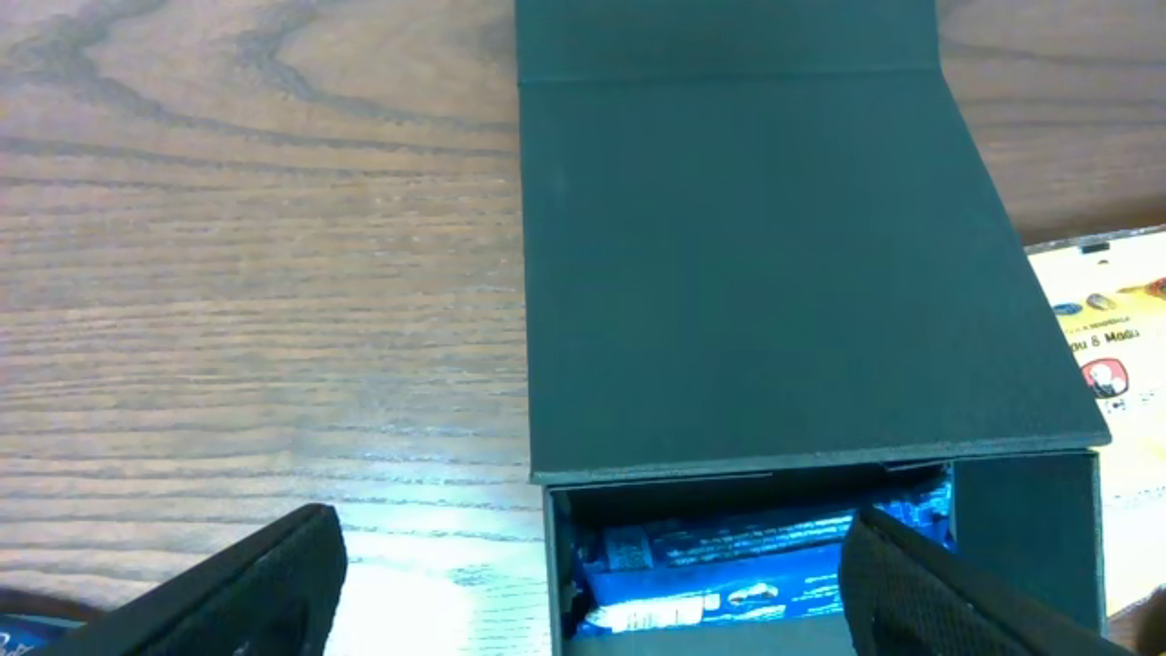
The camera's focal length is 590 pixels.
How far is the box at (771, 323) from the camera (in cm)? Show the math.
Actual size ≈ 19.6 cm
Edge pixels: (529, 332), (1051, 314)
Apparent size = √((1051 − 529)² + (332 − 314)²) = 522 px
Depth = focal length × actual size / apparent size = 590 × 19.6 / 522 = 22.2 cm
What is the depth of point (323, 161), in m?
0.268
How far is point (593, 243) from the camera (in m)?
0.231
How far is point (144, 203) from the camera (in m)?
0.264
